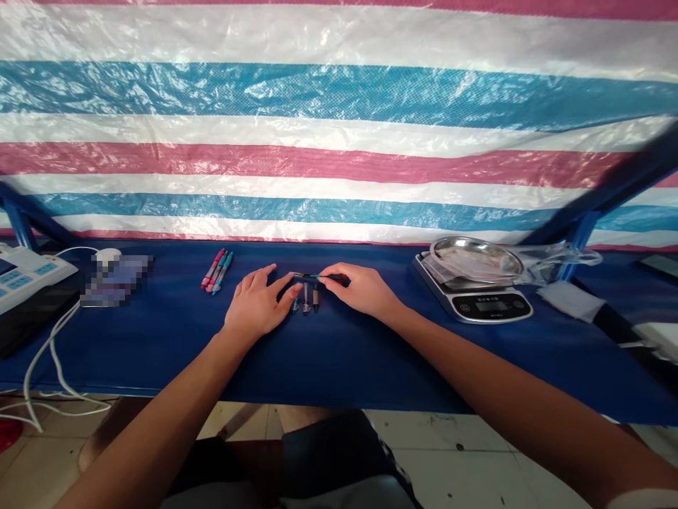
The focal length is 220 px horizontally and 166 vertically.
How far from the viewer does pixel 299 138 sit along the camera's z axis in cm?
37.2

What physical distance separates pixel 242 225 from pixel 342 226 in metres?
0.247

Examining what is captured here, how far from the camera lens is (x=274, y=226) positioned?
1.707 ft

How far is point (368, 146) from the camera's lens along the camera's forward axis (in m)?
0.379

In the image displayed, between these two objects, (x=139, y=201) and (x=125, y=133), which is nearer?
(x=125, y=133)

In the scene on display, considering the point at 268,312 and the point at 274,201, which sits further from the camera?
the point at 274,201

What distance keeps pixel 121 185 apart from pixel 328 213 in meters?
0.456

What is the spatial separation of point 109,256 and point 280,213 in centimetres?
41.1

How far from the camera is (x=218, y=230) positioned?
0.509m

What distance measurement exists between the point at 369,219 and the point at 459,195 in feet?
0.583

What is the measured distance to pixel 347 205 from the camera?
19.83 inches

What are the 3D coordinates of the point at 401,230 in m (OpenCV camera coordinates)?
(0.141, -0.076, 0.552)

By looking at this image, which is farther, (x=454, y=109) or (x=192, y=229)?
(x=192, y=229)

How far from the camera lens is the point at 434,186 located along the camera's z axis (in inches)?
18.93

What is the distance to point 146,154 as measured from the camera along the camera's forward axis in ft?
1.173

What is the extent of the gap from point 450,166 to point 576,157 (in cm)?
17.8

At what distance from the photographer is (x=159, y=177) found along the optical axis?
39.8 cm

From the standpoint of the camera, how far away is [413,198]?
49.5cm

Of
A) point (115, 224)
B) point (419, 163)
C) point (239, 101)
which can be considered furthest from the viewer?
point (115, 224)

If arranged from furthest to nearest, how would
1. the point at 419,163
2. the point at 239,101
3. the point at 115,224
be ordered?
1. the point at 115,224
2. the point at 419,163
3. the point at 239,101

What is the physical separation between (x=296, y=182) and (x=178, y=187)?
26.1cm

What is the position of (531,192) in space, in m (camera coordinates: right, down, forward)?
(0.346, -0.151, 0.480)

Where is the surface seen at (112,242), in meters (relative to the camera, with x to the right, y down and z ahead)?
(-0.601, -0.044, 0.487)
